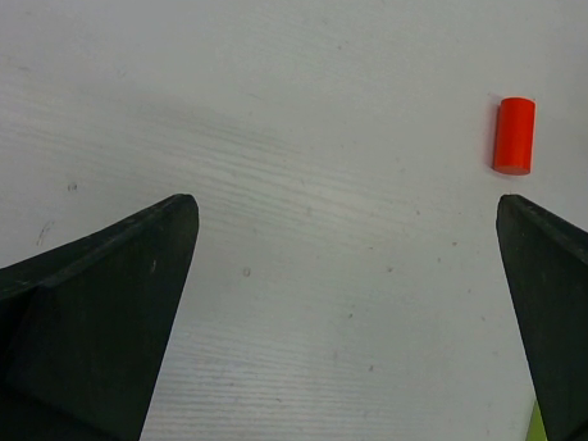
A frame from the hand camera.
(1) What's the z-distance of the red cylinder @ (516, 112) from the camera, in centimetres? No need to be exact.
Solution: 34 cm
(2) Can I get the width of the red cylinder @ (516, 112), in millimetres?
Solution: 24 mm
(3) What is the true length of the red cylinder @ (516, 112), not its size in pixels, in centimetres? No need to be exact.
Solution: 5 cm
